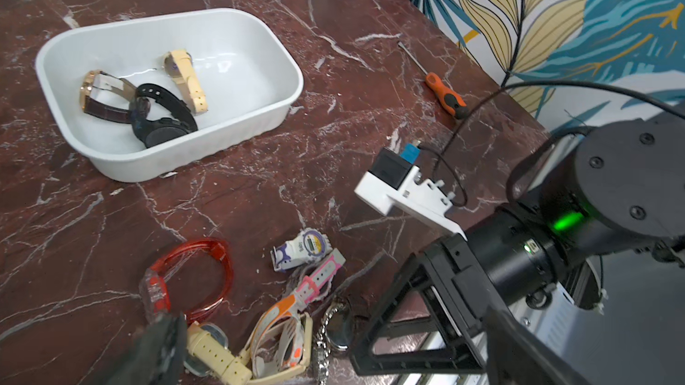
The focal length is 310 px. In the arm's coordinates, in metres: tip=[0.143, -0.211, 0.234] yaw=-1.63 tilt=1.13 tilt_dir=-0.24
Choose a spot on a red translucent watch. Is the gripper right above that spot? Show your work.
Red translucent watch: at (154, 291)
Spot straight below the gripper: (250, 364)
Offset right in the picture: about -0.081 m
Offset up in the picture: about 0.046 m
Picture right, in the arm's axes = (cos(yaw), sin(yaw)) = (cos(-1.63), sin(-1.63)) = (-0.059, -0.998)
Picture up, in the arm's axes = (-sin(yaw), cos(yaw)) = (0.998, -0.059)
Move = offset right * picture right + offset up * picture up = -0.081 * (-0.059, -0.998) + 0.046 * (0.998, -0.059) = (0.051, 0.078) m
Goal = tip + move = (0.143, -0.211) + (0.051, 0.078) = (0.194, -0.133) m
Distance to move = sqrt(0.051^2 + 0.078^2) = 0.093 m
Lined up (within 0.02 m)? 0.093 >= 0.02, so no
